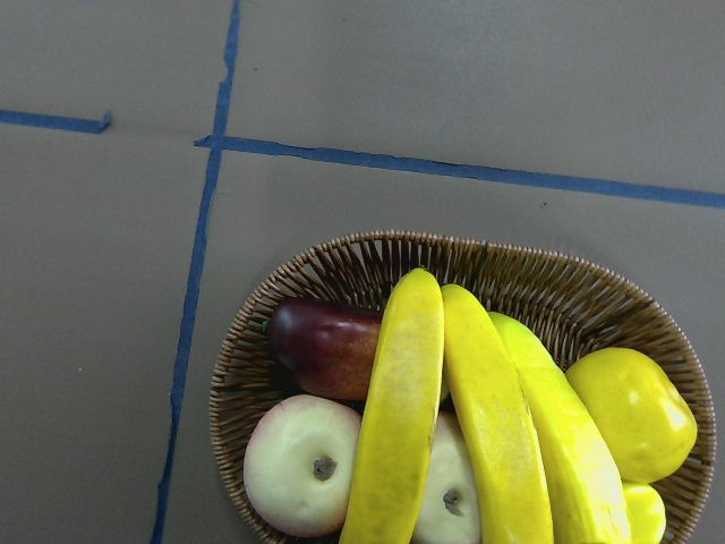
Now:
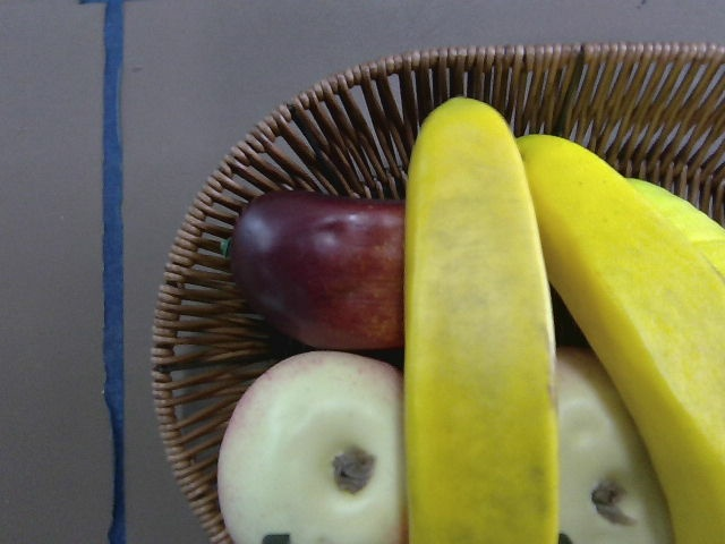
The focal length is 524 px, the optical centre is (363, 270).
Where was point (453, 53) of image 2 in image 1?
[413, 235]
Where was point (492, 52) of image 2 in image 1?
[435, 238]
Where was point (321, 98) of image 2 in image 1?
[334, 246]
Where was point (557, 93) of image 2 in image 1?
[473, 263]
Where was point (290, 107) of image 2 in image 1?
[315, 249]
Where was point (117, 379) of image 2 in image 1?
[180, 387]
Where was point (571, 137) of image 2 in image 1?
[482, 286]
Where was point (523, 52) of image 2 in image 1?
[453, 240]
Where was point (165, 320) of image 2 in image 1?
[223, 361]
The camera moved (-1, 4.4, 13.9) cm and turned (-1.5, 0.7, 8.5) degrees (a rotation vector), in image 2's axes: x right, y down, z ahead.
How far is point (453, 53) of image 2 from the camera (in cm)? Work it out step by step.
Same point in image 1: (413, 235)
Lens distortion: small
Without the rotation = (413, 235) rotated by (1.5, -0.7, -8.5) degrees = (400, 215)
Shift in y = 215 - 53 = 162 px
Pixels from centre = 215 - 270 = -55 px
Depth = (focal length * move down - pixels from centre * move ahead) / shift = (524 * 4.4 - (-55) * 13.9) / 162 = (2305.6 - (-764.5)) / 162 = 3070.1 / 162 = 19.0 cm
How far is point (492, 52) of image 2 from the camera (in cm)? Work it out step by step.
Same point in image 1: (435, 238)
Lens distortion: small
Without the rotation = (435, 238) rotated by (1.5, -0.7, -8.5) degrees = (422, 214)
Shift in y = 214 - 52 = 162 px
Pixels from centre = 214 - 270 = -56 px
Depth = (focal length * move down - pixels from centre * move ahead) / shift = (524 * 4.4 - (-56) * 13.9) / 162 = (2305.6 - (-778.4)) / 162 = 3084 / 162 = 19.0 cm
